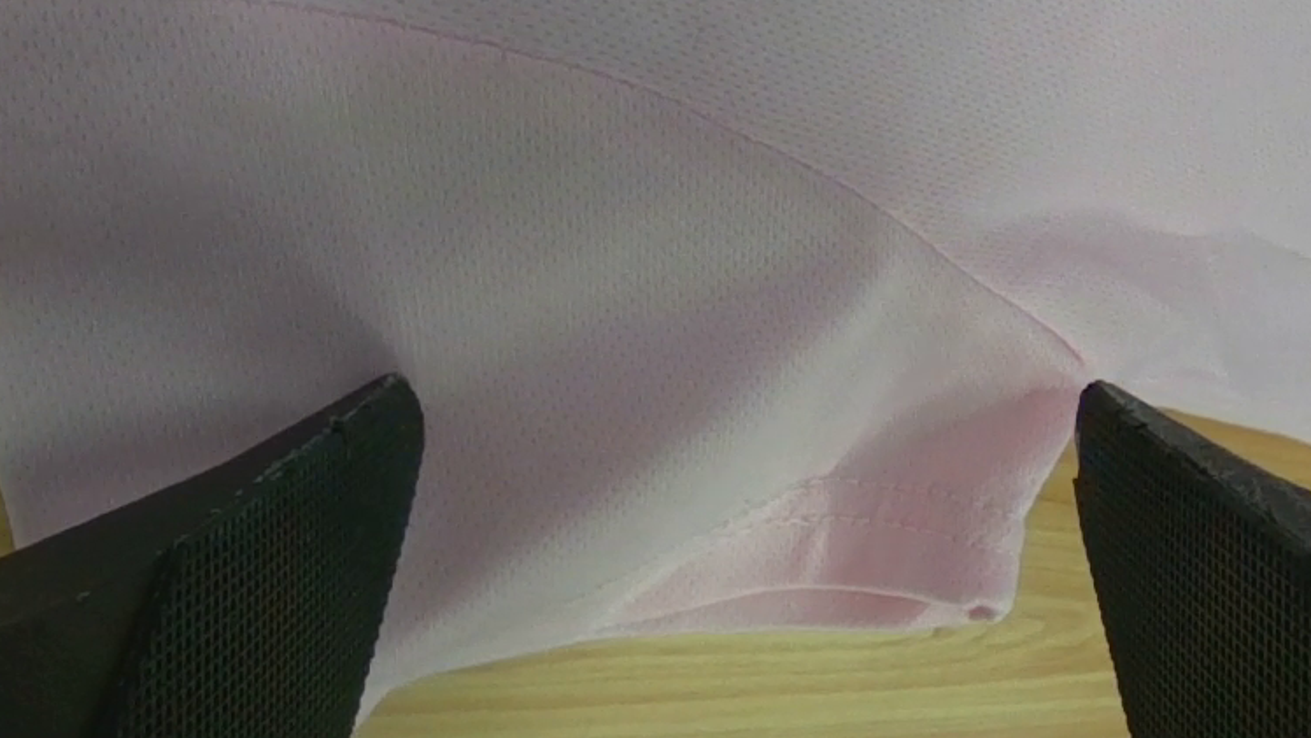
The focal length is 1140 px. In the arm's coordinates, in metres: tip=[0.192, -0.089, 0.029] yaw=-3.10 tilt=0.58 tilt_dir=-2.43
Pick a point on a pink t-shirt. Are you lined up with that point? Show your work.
Pink t-shirt: at (770, 34)
Where the gripper would land: (668, 306)
Error right in the picture: about 0.016 m
Error up in the picture: about 0.039 m
Picture right, in the arm's axes = (cos(yaw), sin(yaw)) = (cos(-3.10), sin(-3.10)) = (-0.999, -0.042)
Picture up, in the arm's axes = (-sin(yaw), cos(yaw)) = (0.042, -0.999)
Move = error right * picture right + error up * picture up = 0.016 * (-0.999, -0.042) + 0.039 * (0.042, -0.999) = (-0.014, -0.040) m
Goal = tip + move = (0.192, -0.089) + (-0.014, -0.040) = (0.178, -0.129) m
Length of the move = sqrt((-0.014)^2 + (-0.040)^2) = 0.042 m
Lined up (within 0.02 m)? 0.042 >= 0.02, so no
